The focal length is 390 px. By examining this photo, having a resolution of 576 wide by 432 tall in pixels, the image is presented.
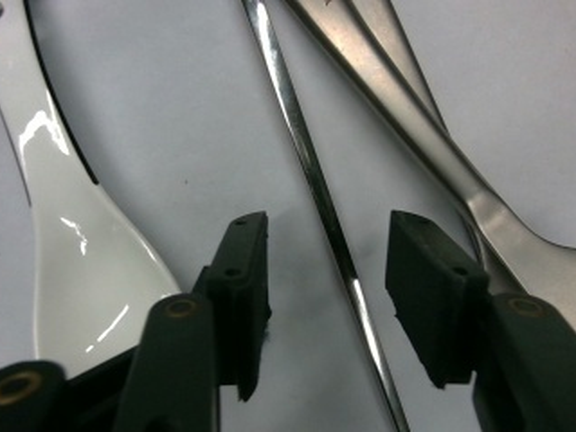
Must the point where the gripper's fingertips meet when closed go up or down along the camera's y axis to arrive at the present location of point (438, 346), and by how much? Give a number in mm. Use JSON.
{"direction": "down", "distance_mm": 17}

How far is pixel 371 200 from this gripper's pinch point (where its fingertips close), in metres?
0.02

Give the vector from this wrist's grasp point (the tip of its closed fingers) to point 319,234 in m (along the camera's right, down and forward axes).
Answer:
(-0.003, -0.002, 0.006)

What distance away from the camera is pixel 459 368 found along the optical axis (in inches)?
2.87

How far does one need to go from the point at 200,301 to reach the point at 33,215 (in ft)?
0.23

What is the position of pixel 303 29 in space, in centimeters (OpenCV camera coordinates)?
(0.5, -5.5, 11.5)

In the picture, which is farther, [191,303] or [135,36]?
[135,36]

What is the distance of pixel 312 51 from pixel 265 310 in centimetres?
7.7

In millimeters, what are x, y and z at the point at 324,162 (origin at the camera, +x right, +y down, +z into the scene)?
(11, -16, 118)

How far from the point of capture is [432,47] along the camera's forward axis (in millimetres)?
117

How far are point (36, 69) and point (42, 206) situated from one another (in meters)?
0.04

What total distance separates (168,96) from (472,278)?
93mm

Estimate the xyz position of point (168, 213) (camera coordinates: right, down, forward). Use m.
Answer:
(-0.035, -0.001, 0.116)

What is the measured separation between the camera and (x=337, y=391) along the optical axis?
0.12m

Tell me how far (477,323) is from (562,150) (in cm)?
8.5

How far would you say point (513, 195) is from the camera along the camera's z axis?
0.400ft

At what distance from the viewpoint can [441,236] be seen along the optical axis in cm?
8.4

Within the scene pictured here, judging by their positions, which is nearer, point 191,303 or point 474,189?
point 191,303

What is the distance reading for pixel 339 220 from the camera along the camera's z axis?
0.12m

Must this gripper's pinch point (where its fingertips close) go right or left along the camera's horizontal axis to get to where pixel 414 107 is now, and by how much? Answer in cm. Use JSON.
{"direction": "right", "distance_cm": 2.5}

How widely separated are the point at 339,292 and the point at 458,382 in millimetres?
51

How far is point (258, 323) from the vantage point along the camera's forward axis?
2.94 inches

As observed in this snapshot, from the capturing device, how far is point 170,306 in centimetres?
6.7

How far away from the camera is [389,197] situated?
0.12 meters

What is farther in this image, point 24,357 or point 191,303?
point 24,357
